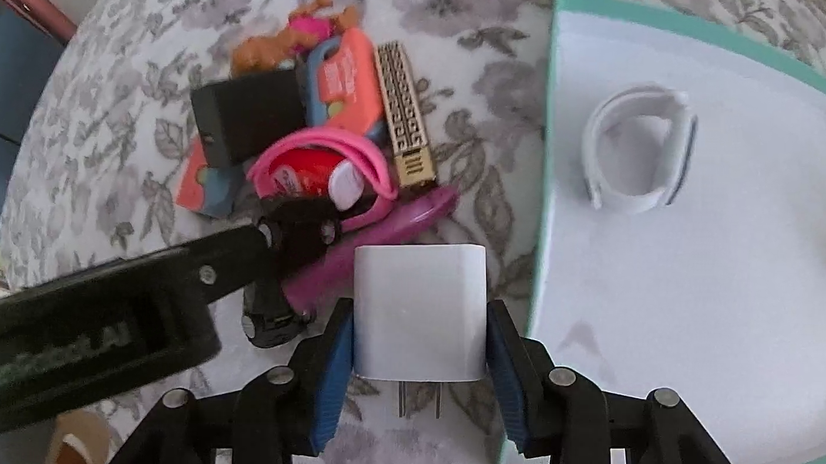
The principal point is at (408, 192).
Locate the white plug adapter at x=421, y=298 in 3D relative to the camera. Output x, y, z in m, where the axes are x right, y up, z backward. [0.002, -0.025, -0.105]
